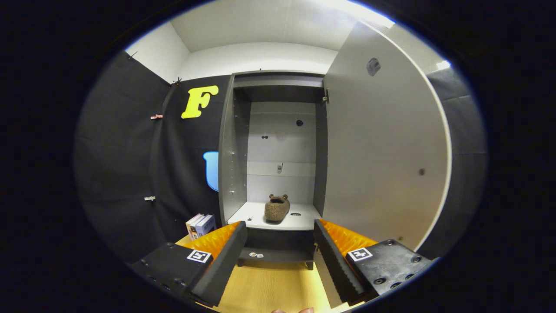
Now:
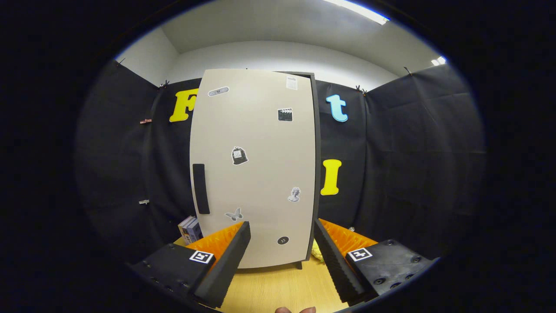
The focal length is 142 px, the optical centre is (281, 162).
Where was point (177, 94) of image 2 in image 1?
[190, 91]
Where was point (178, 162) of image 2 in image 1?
[189, 159]
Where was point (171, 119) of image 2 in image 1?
[183, 115]
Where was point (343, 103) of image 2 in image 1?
hidden
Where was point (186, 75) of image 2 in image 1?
[198, 73]
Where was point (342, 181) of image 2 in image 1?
hidden
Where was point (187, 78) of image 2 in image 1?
[200, 75]
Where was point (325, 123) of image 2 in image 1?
hidden
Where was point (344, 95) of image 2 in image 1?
hidden
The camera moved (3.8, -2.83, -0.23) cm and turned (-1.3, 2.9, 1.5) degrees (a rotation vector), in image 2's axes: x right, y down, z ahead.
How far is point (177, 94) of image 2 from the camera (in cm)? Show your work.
Match in image 1: (190, 91)
Lens distortion: too large to triangulate
Depth by eye ~ 78.7 cm
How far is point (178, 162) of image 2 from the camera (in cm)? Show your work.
Match in image 1: (189, 159)
Lens distortion: too large to triangulate
Depth by eye ~ 83.7 cm
